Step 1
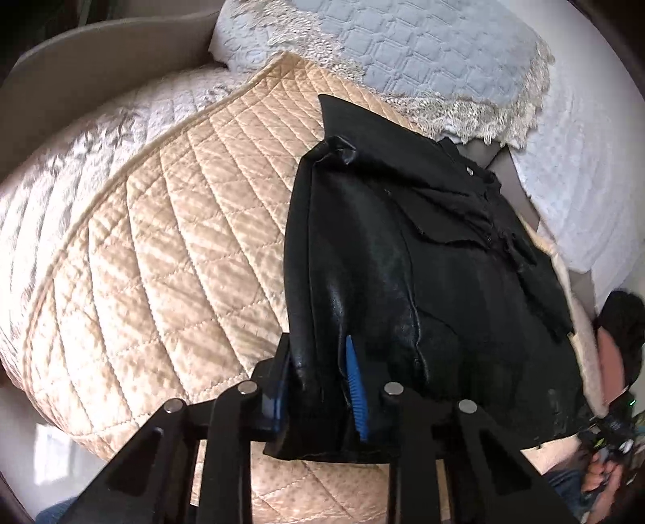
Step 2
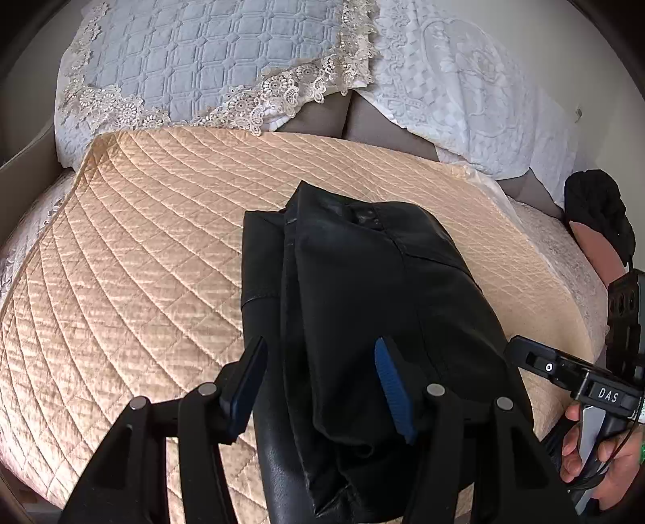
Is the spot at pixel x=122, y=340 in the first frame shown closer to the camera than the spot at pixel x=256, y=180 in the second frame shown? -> Yes.
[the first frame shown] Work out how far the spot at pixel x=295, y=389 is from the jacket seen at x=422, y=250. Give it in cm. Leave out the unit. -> 15.5
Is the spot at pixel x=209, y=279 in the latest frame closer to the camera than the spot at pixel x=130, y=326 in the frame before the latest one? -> No.
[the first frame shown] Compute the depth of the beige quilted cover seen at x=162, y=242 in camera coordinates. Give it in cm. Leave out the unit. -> 11.8
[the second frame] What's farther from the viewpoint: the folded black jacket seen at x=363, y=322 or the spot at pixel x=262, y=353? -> folded black jacket seen at x=363, y=322
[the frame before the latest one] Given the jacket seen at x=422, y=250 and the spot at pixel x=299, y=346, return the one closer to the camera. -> spot at pixel x=299, y=346
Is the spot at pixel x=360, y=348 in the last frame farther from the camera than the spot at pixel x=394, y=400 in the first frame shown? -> Yes.
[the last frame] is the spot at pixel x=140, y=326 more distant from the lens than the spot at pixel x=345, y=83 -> No.
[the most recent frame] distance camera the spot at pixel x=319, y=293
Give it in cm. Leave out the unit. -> 13.9
